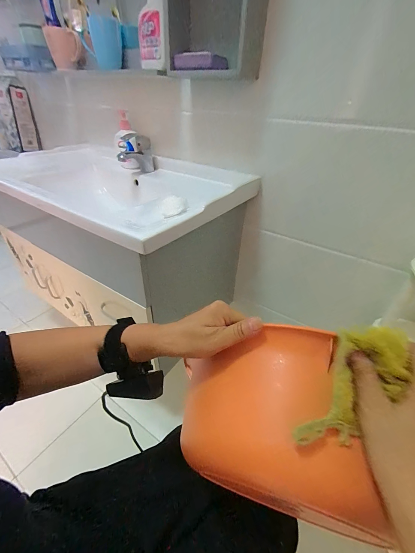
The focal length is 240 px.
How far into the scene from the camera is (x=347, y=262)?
0.70m

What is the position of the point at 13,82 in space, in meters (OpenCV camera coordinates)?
(-0.977, -0.979, 1.216)

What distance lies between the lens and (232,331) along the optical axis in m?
0.25

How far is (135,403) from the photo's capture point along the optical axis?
98.3cm

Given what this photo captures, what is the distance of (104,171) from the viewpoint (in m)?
0.94

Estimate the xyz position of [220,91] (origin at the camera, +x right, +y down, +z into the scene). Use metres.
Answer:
(0.036, -0.522, 0.682)

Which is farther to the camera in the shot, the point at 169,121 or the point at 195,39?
the point at 169,121

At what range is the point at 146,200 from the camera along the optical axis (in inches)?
34.65

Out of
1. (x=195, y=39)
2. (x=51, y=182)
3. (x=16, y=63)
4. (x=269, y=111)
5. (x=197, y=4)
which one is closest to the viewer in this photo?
(x=197, y=4)

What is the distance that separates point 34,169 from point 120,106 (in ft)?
1.25

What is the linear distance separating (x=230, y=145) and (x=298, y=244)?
1.558 feet

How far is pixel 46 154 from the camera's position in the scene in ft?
3.08

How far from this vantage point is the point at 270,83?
0.68 m

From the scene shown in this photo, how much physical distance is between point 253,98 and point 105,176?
0.59m

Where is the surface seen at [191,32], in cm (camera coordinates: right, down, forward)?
(-3.9, -60.5, 59.7)

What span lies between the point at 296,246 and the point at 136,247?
53.3 cm

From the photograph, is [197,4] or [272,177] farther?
[272,177]

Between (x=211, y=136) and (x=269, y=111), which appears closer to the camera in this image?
(x=269, y=111)

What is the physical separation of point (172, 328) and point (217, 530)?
1.120 feet

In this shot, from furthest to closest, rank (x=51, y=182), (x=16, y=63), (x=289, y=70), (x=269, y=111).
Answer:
(x=16, y=63)
(x=51, y=182)
(x=269, y=111)
(x=289, y=70)

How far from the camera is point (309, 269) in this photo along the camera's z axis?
759mm

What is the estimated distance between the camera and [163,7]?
0.53 metres

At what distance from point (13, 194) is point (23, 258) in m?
0.33
